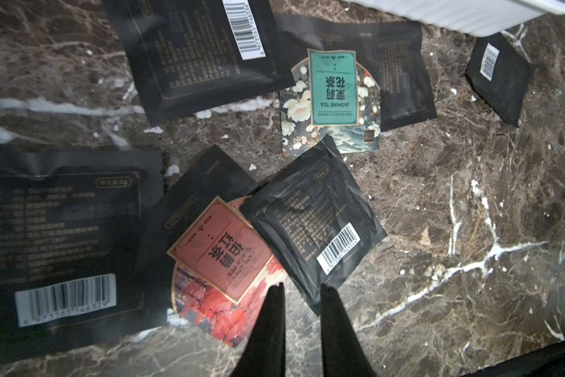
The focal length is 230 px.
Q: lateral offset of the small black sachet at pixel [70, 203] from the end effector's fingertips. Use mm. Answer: Left 114 millimetres.
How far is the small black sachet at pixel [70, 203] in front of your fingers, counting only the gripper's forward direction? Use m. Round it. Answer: 0.03 metres.
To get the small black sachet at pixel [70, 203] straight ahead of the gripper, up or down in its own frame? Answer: Up.
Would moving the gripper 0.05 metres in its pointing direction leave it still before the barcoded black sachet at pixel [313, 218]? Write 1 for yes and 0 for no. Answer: 1
